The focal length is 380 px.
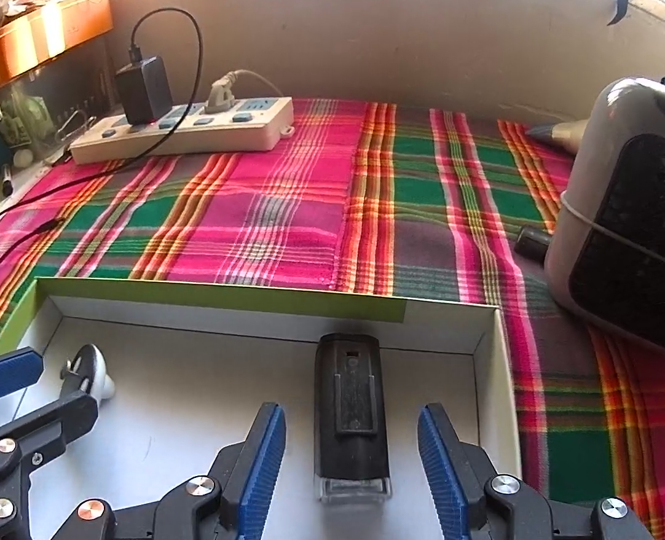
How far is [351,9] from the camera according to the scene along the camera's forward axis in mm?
376

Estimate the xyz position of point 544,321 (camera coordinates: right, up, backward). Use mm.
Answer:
(113, -25, -178)

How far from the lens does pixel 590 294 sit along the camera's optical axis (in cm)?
15.7

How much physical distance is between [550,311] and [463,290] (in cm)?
5.2

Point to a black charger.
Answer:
[143, 91]

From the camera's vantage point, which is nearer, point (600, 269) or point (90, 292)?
point (600, 269)

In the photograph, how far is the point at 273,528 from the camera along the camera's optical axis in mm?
114

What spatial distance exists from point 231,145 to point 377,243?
0.583 feet

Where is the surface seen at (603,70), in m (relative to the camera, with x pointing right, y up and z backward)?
(0.313, 0.252, -0.318)

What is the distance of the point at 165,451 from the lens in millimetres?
136

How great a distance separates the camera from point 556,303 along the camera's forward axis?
18.6cm

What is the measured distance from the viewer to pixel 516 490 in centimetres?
6.5

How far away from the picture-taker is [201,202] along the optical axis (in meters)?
0.26

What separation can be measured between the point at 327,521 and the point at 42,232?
0.32 meters

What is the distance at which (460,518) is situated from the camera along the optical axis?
6.2 centimetres

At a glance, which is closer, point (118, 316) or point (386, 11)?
point (118, 316)

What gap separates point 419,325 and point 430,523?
7.9 cm

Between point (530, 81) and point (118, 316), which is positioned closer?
point (118, 316)
